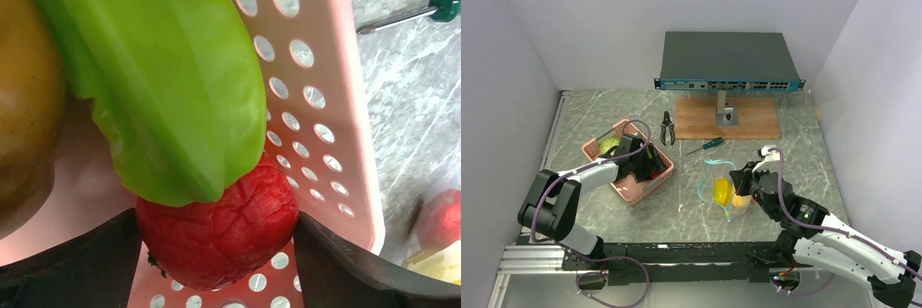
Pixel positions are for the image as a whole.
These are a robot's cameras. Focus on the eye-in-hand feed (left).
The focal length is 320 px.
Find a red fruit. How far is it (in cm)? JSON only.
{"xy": [216, 233], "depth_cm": 10.7}
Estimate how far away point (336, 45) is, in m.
0.076
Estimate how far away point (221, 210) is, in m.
0.108
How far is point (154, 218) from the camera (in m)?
0.112
